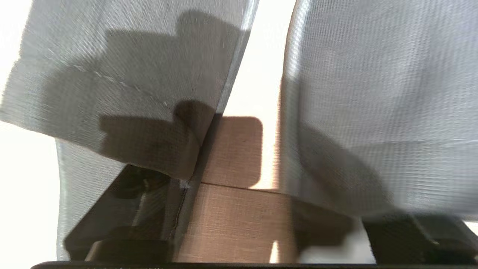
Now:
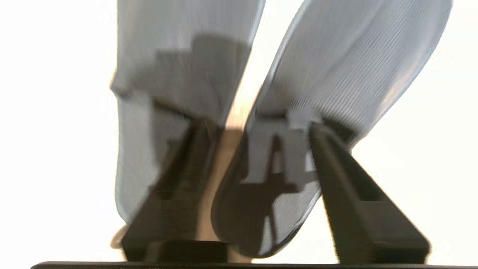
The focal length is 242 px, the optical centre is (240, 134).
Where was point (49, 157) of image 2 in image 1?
out of view
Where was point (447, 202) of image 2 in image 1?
out of view
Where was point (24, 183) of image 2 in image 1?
out of view
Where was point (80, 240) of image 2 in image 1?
out of view
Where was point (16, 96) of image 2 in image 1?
out of view
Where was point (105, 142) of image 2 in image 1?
[46, 184]
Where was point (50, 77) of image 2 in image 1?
out of view
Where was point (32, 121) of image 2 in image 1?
out of view
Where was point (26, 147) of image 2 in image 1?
out of view
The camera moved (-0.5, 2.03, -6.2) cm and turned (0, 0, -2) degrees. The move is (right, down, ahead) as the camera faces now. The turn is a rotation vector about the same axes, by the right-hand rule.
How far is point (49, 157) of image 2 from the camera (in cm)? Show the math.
Same point in image 1: out of view, so can't triangulate
Depth ≈ 21.6 cm
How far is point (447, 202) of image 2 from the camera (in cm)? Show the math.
Same point in image 1: out of view, so can't triangulate
Depth ≈ 23.2 cm
